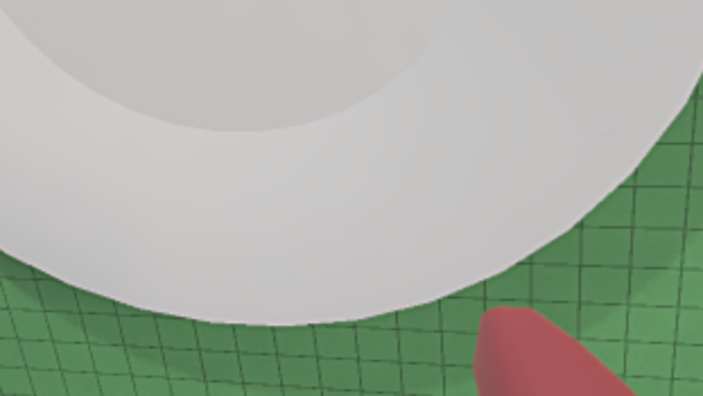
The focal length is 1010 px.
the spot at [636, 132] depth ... 7.3 inches
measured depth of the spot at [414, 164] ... 8.0 inches
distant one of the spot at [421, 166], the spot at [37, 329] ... the spot at [37, 329]
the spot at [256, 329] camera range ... 9.8 inches
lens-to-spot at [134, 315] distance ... 9.9 inches
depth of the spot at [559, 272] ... 8.9 inches
